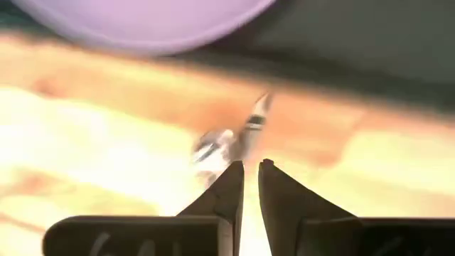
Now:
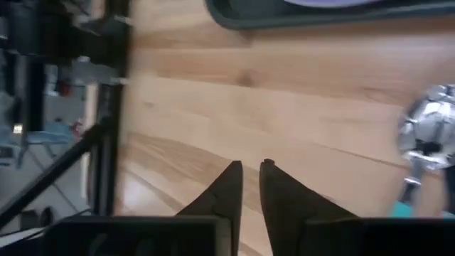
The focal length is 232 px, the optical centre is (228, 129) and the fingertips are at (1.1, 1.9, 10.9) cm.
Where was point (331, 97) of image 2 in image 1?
[139, 120]
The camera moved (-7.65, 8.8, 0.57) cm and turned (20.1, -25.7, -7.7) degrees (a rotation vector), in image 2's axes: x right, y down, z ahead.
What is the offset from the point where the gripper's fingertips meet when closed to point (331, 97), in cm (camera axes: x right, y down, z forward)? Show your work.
Same point in image 1: (139, 120)
Lens distortion: small
Corrected for the turn = (139, 120) rotated by (-20.1, 25.7, 7.7) degrees = (243, 198)
Disparity in y = 198 - 97 = 101 px
Pixels from centre = 198 - 129 = 69 px
Depth = (focal length * move down - pixels from centre * move ahead) / disparity = (232 * 8.8 - 69 * 0.57) / 101 = (2041.6 - 39.33) / 101 = 2002.27 / 101 = 19.8 cm
Right of the camera = (x - centre x) * depth / focal length = (331 - 228) * 19.8 / 232 = 8.8 cm
Down from the camera = (y - centre y) * depth / focal length = (97 - 129) * 19.8 / 232 = -2.7 cm
From the fingertips = (right, down, depth) - fingertips = (8.8, -2.7, 19.8) - (1.1, 1.9, 10.9) = (7.7, -4.6, 8.9) cm
Would closing now pinch that exact spot? no
